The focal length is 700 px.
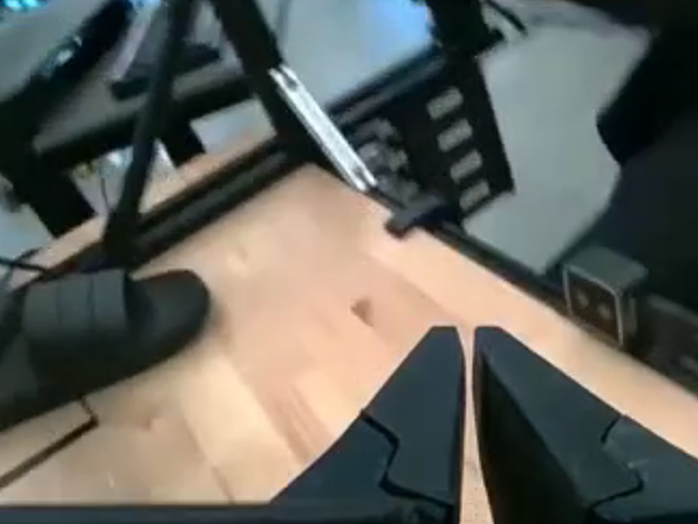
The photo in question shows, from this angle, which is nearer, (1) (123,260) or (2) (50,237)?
(1) (123,260)

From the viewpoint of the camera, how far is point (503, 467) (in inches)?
3.46

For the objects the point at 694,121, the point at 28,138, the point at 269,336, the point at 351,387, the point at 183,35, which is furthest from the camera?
the point at 28,138

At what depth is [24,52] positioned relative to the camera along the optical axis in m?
1.144

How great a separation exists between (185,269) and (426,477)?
0.580m

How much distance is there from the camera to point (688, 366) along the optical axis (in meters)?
0.365

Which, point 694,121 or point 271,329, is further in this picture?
point 694,121

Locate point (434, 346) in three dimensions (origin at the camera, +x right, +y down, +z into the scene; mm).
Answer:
(12, 12, 97)

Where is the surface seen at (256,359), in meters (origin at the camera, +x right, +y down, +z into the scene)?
(-0.068, 0.072, 0.529)

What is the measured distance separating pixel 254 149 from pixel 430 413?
2.391 ft

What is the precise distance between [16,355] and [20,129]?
0.529 m

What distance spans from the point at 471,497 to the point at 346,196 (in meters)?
0.353

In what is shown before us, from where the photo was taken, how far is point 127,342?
1.838 feet

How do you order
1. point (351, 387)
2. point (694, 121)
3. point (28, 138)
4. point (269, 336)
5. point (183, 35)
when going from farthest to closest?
point (28, 138) → point (694, 121) → point (183, 35) → point (269, 336) → point (351, 387)

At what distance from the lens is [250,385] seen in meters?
0.510

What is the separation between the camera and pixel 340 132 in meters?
0.732

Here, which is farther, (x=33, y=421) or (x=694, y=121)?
(x=694, y=121)

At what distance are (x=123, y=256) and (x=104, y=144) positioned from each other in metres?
0.324

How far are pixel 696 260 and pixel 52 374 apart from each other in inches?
22.45

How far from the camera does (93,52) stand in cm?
118.6

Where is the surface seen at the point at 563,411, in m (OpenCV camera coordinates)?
(0.023, 0.016, 0.075)

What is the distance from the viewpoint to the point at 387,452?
6.7 cm

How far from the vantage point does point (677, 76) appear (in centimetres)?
86.1
